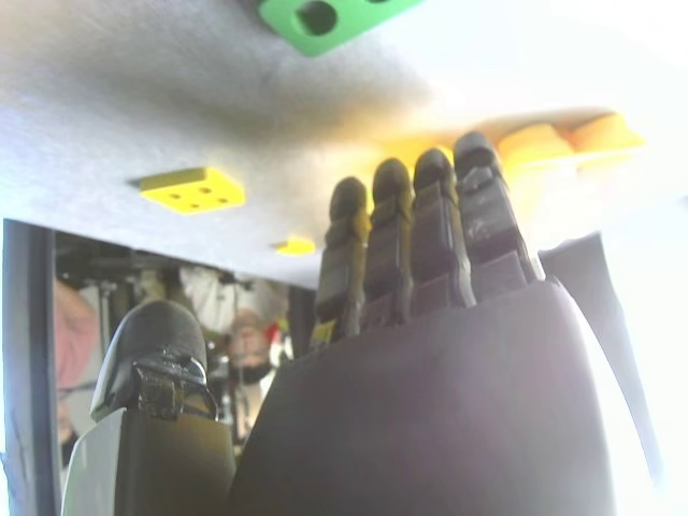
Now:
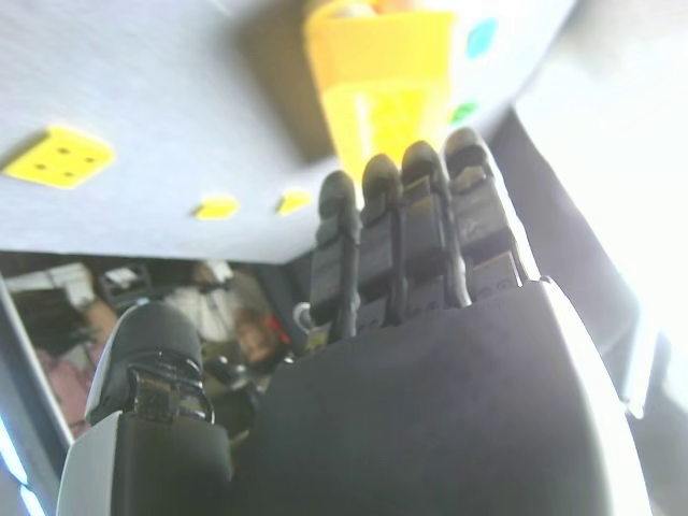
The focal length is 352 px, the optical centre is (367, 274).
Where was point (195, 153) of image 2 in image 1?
[312, 210]
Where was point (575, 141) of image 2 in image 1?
[645, 294]
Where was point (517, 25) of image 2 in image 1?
[645, 184]
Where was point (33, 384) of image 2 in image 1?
[45, 349]
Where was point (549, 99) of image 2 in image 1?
[634, 245]
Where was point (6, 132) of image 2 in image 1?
[163, 162]
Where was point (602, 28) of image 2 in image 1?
out of view
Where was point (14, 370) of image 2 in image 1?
[32, 329]
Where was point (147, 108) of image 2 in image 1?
[301, 174]
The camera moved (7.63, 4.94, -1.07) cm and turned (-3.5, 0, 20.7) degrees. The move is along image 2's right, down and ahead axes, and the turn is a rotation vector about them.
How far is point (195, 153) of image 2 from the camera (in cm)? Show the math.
Same point in image 1: (312, 210)
Lens distortion: small
Corrected for the turn = (312, 210) rotated by (3.5, 0, -20.7) degrees = (288, 212)
Shift in x = 288 − 195 = 93 px
Pixels from centre = 288 − 367 = -79 px
Depth = (focal length × move right − pixels from centre × move ahead) ÷ shift = (352 × 7.63 − (-79) × (-1.07)) ÷ 93 = (2685.76 − 84.53) ÷ 93 = 2601.23 ÷ 93 = 28.0 cm
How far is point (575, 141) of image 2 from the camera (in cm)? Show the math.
Same point in image 1: (645, 294)
Lens distortion: small
Corrected for the turn = (645, 294) rotated by (3.5, 0, -20.7) degrees = (632, 173)
Shift in x = 632 − 575 = 57 px
Pixels from centre = 632 − 367 = 265 px
Depth = (focal length × move right − pixels from centre × move ahead) ÷ shift = (352 × 7.63 − 265 × (-1.07)) ÷ 57 = (2685.76 − (-283.55)) ÷ 57 = 2969.31 ÷ 57 = 52.1 cm
